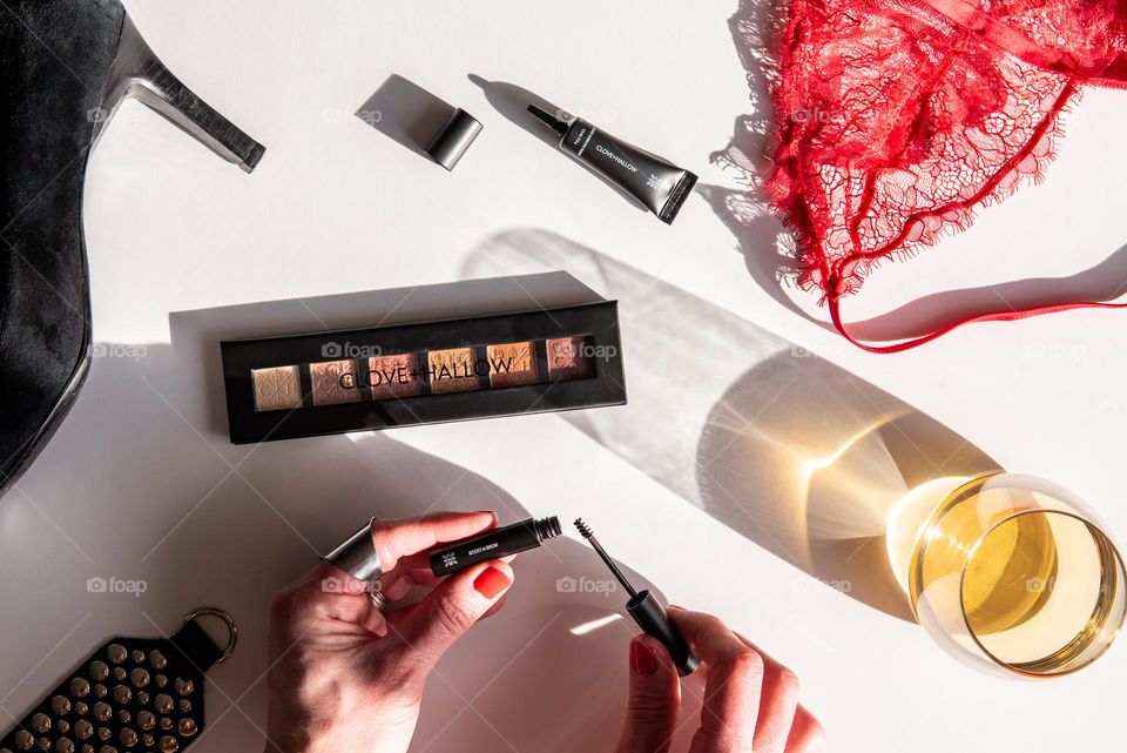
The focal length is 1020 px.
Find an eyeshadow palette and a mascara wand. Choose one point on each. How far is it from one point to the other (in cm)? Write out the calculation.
Eyeshadow palette: pixel (422, 371), depth ≈ 43.0 cm
Mascara wand: pixel (647, 611), depth ≈ 40.4 cm
Difference in the image plane ≈ 13.3 cm
Depth difference = 43.0 − 40.4 = 2.6 cm
Total distance = √(difference in the image plane² + depth difference²) = √(13.3² + 2.6²) = 13.6 cm
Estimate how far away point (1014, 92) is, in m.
0.43
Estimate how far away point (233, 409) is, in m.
0.43
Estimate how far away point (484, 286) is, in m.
0.44
